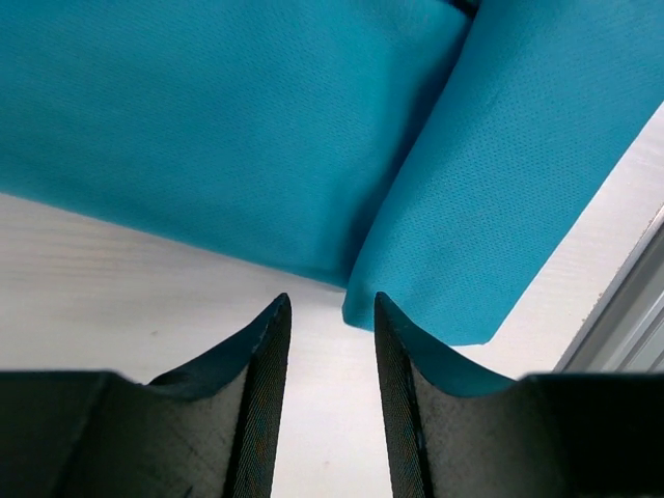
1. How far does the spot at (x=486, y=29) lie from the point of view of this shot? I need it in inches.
4.9 inches from the camera.
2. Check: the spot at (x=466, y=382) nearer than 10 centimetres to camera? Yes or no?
yes
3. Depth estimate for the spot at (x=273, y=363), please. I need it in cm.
I'd estimate 10.6 centimetres.
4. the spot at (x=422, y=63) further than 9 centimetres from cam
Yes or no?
yes
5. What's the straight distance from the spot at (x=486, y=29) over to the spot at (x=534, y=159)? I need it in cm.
It's about 4.5 centimetres.
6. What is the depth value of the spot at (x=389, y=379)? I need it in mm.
Roughly 107 millimetres.
